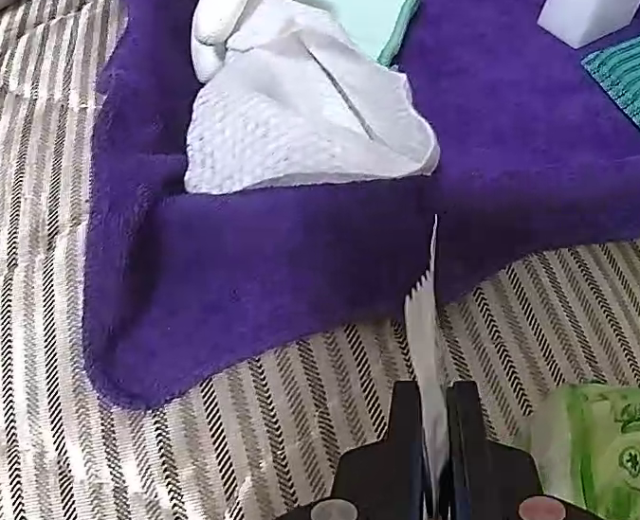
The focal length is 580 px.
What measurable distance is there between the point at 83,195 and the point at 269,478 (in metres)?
0.120

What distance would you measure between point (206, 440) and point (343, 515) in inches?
3.53

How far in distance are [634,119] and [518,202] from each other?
131 mm

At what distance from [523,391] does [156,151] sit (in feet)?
0.438

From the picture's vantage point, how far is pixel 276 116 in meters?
0.156

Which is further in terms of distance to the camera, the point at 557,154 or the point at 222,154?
the point at 557,154

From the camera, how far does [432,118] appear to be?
236mm

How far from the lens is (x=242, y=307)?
0.550 feet

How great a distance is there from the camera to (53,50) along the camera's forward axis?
0.247 metres

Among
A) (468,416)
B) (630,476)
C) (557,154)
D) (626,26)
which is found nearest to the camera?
(468,416)

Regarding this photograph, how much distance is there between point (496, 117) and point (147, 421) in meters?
0.187

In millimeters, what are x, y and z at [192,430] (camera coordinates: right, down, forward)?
(-37, 48, 158)

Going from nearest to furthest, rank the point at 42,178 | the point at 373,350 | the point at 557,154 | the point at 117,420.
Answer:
the point at 117,420, the point at 373,350, the point at 42,178, the point at 557,154

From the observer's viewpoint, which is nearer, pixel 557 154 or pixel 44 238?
pixel 44 238

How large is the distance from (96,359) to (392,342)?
0.294ft

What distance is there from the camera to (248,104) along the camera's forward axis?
160mm

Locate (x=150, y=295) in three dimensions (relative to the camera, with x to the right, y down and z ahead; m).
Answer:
(-0.048, 0.010, 0.160)

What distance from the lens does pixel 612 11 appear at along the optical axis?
11.14 inches

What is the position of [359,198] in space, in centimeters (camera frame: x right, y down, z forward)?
(1.1, -1.7, 16.0)

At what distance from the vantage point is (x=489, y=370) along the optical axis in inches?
7.00

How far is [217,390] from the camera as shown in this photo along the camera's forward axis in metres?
0.166

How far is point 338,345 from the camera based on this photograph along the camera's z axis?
178 mm

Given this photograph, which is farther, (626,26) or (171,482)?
(626,26)
